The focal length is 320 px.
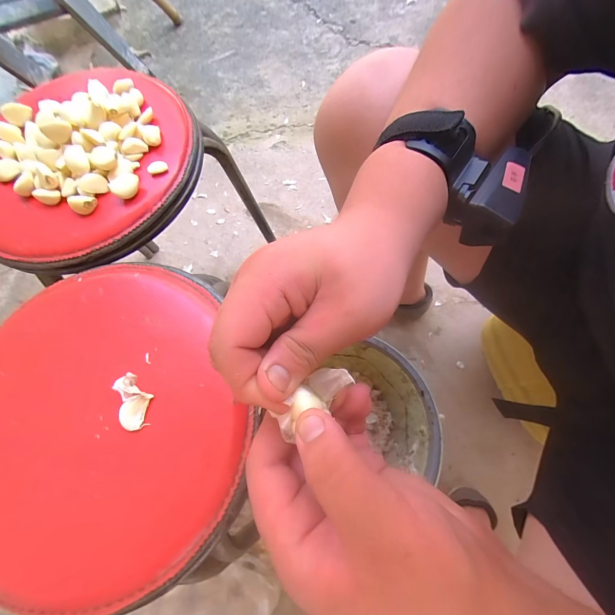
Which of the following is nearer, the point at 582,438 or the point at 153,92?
the point at 582,438

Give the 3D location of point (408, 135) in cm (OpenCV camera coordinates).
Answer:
(6.3, -10.8, 19.9)

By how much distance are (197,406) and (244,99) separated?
1.10 m

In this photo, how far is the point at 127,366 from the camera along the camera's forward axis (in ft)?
0.92

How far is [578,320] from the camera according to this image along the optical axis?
12.74 inches

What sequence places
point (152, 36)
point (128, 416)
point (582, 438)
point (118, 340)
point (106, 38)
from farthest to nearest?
point (152, 36)
point (106, 38)
point (582, 438)
point (118, 340)
point (128, 416)

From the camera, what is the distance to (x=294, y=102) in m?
1.01

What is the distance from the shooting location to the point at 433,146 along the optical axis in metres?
0.19

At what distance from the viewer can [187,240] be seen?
82.7cm

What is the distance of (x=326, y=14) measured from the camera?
3.633ft

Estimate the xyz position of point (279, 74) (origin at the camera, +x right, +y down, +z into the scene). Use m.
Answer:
(-0.092, -0.779, 1.058)

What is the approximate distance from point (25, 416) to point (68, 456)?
5.7 cm

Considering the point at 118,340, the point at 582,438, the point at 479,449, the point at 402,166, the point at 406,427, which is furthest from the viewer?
the point at 479,449

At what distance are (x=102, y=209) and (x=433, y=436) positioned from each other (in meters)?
0.47

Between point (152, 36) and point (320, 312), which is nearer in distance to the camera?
point (320, 312)

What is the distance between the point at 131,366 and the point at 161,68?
1.38 metres

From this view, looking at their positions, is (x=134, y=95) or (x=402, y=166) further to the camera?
(x=134, y=95)

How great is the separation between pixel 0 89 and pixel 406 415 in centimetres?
171.2

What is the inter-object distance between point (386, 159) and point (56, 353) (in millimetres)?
320

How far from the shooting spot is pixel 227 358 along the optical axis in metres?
0.14

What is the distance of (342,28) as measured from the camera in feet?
3.60

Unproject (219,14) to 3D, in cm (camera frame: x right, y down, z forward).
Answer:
(-32.8, -108.5, 117.1)

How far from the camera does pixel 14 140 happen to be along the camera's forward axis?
36.7cm
